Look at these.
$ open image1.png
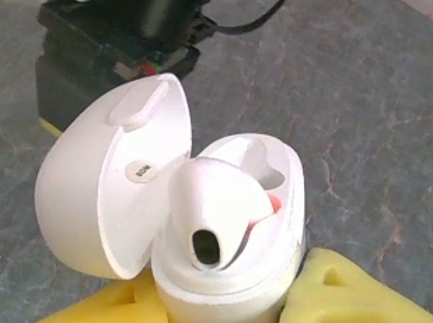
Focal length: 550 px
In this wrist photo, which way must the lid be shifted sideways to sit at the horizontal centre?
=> right
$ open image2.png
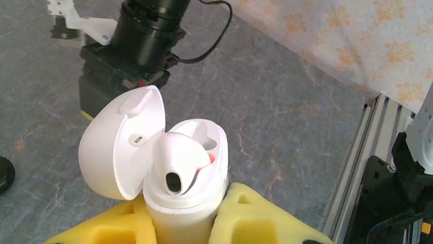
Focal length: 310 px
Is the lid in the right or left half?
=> left
